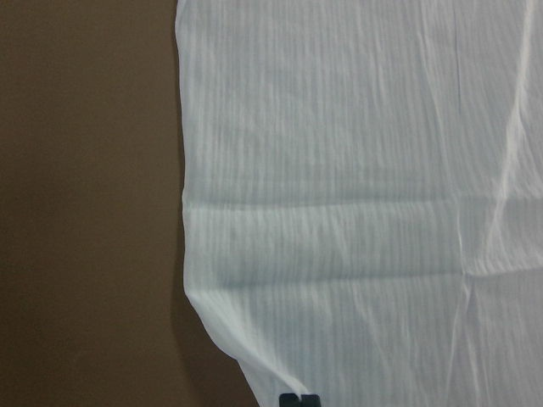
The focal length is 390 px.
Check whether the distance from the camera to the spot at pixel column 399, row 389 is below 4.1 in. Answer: No
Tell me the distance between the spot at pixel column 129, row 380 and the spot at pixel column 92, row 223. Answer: I'd say 2.9 in.
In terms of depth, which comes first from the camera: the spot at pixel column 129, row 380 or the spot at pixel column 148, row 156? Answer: It looks like the spot at pixel column 129, row 380 is nearer.
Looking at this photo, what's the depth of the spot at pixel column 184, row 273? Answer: I'd estimate 7.5 in.
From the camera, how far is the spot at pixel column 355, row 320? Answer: I'd estimate 7.7 in.
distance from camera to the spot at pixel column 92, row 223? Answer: It's 7.5 in away.
